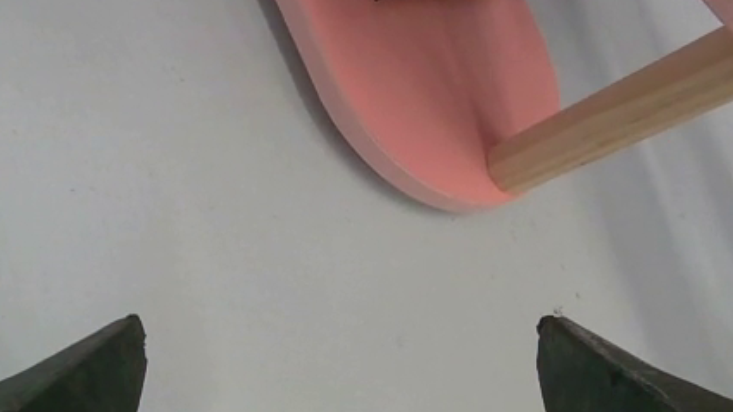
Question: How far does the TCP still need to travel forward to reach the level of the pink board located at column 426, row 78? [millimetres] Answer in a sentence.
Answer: The gripper's remaining advance to be level with the pink board located at column 426, row 78 is 215mm.

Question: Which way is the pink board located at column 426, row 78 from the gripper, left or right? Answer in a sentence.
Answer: Aligning the TCP with the pink board located at column 426, row 78 requires a shift to the right.

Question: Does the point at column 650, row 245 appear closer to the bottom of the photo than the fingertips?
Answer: No.

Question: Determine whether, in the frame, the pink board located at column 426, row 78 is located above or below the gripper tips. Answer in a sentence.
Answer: In the frame, the pink board located at column 426, row 78 is above the gripper tips.

